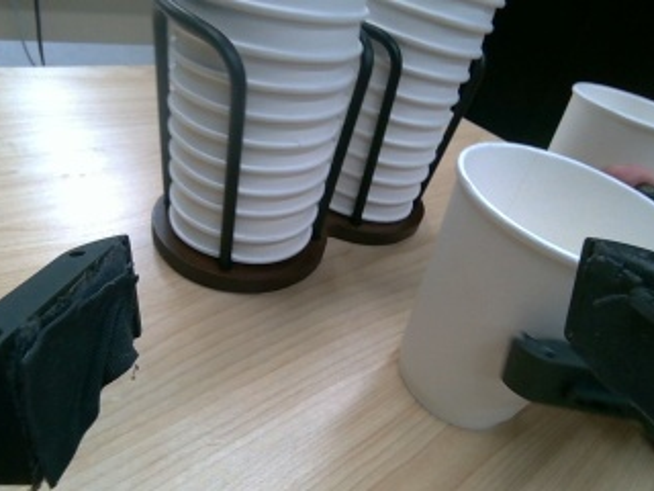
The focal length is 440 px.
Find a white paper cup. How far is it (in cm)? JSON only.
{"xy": [536, 201], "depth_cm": 20.1}
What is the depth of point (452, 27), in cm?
23.1
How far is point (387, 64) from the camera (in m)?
0.241
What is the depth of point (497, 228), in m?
0.143
